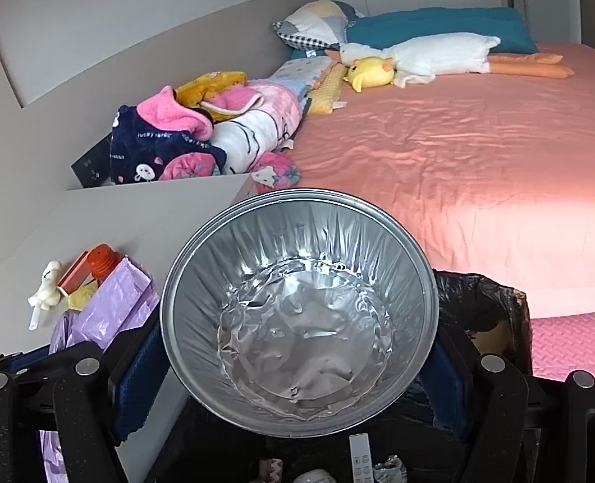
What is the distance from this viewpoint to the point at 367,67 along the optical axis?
1.29 meters

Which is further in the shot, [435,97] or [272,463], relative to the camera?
[435,97]

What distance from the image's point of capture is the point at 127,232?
0.44 m

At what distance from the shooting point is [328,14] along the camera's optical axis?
63.24 inches

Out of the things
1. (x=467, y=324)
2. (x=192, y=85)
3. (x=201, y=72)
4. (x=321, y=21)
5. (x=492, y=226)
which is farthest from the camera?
(x=321, y=21)

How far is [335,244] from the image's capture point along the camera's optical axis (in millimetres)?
123

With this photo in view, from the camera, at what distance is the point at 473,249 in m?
0.76

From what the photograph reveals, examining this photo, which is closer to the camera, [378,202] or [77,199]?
[77,199]

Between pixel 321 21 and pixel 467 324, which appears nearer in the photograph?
pixel 467 324

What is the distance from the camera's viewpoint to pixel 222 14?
1.15 m

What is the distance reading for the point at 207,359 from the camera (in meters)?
0.10

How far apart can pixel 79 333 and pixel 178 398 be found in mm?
200

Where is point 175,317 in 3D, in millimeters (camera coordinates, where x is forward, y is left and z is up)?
(97, 36, -23)

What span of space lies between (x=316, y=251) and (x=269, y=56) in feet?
5.59

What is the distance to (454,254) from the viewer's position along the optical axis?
0.79m

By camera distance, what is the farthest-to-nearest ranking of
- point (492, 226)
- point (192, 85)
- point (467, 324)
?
point (192, 85) → point (492, 226) → point (467, 324)

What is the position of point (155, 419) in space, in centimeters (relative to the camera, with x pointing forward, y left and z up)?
(29.3, 14.0, -18.2)

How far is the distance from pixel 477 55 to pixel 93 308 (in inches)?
62.16

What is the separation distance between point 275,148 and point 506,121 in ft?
2.45

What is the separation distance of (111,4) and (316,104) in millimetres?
824

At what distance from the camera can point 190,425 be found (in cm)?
31.6

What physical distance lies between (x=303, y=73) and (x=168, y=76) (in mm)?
680

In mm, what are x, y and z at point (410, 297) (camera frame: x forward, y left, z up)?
(102, -35, -18)
